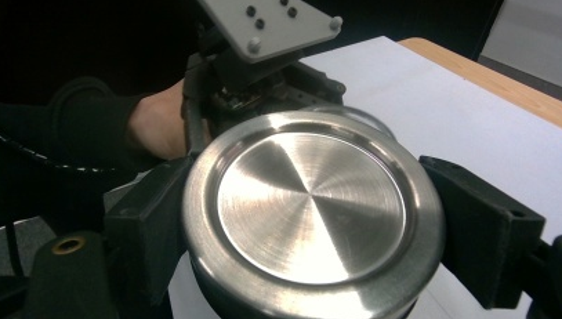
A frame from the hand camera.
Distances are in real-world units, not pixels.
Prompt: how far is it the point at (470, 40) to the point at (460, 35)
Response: approx 0.110 metres

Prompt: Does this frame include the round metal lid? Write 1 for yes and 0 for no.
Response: 1

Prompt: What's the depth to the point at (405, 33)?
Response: Approximately 1.152 metres.

